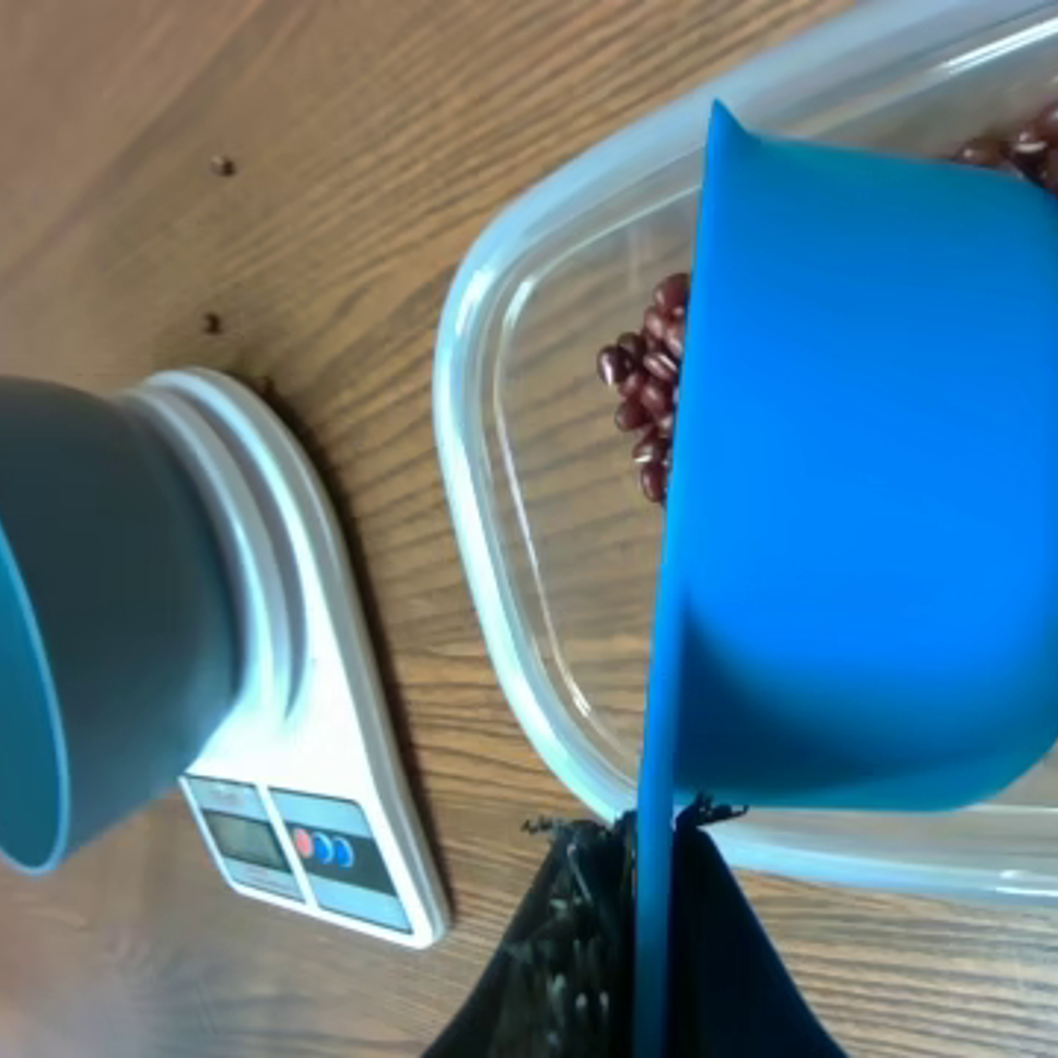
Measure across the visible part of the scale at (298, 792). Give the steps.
True size ≈ 21.8 cm
Opposite edges: (179, 370), (337, 924)
Apparent size = √((337 − 179)² + (924 − 370)²) = 576 px
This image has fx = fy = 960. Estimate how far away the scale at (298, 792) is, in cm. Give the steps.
Depth = focal length × true size ÷ apparent size = 960 × 21.8 ÷ 576 = 36.3 cm
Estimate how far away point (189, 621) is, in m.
0.288
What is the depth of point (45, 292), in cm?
44.9
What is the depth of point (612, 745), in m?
0.179
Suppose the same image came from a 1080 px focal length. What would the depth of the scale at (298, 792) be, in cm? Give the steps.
Depth = focal length × true size ÷ apparent size = 1080 × 21.8 ÷ 576 = 40.9 cm
